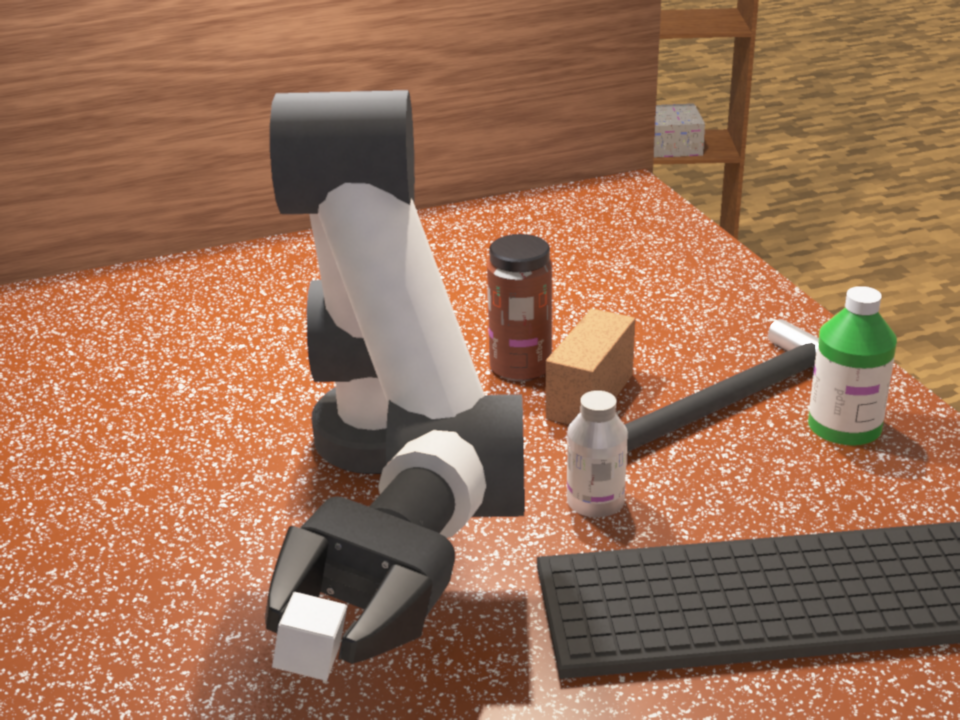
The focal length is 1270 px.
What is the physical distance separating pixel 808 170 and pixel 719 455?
3.134 meters

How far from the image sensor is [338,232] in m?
0.981

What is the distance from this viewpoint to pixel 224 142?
154.7 centimetres

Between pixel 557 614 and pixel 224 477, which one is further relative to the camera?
pixel 224 477

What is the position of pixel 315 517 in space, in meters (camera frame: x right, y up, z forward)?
(-0.110, -0.105, 0.849)

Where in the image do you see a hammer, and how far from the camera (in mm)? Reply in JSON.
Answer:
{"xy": [730, 386], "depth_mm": 1256}

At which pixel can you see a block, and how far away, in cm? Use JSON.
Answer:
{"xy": [309, 636], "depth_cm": 75.4}

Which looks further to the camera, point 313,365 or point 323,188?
point 313,365

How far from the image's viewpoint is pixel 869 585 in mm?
1015

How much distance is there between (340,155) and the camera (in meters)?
0.963

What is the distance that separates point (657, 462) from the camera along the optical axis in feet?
3.910

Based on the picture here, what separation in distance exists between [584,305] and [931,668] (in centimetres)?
61.6

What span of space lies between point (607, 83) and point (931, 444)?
2.345 ft

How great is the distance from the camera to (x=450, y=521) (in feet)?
3.083

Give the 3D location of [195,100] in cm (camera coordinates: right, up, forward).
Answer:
(-33.7, 30.8, 150.9)

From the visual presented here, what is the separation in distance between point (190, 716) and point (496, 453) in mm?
297

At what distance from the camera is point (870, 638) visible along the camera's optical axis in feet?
3.178

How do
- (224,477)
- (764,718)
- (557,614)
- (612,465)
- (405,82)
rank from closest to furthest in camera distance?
(764,718)
(557,614)
(612,465)
(224,477)
(405,82)

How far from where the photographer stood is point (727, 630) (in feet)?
3.200
